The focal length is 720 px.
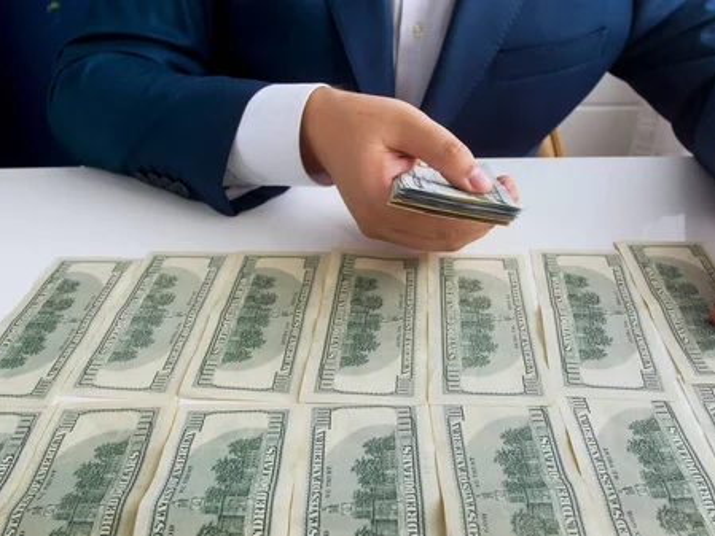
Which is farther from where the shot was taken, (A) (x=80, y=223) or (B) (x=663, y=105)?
(B) (x=663, y=105)

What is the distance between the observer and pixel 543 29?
82 centimetres

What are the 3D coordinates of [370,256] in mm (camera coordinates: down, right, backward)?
(-10, 12, -650)

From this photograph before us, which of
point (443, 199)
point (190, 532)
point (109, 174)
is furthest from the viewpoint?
point (109, 174)

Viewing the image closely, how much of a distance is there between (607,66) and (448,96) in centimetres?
24

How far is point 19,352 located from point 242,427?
0.19 metres

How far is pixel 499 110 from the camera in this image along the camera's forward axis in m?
0.89

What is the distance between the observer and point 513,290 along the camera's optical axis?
600mm

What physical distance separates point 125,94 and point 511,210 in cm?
41

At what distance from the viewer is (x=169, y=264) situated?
0.64 metres

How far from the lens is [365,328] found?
0.56m

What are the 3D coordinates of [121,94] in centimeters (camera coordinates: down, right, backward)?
(-17, -24, -73)

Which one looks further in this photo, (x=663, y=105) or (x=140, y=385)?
(x=663, y=105)

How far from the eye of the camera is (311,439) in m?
0.45

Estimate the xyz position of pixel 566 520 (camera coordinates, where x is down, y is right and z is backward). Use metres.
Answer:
(0.14, 0.12, -0.39)

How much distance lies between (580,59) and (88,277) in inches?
24.4

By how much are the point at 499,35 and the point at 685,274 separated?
1.15 ft

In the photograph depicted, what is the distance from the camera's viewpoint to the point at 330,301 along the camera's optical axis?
0.59m

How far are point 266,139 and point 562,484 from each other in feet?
1.31

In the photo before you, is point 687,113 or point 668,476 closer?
point 668,476

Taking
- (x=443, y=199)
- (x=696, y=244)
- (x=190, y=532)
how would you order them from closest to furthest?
(x=190, y=532)
(x=443, y=199)
(x=696, y=244)

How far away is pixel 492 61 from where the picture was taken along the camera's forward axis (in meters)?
0.83

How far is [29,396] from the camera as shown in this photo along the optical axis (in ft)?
1.63
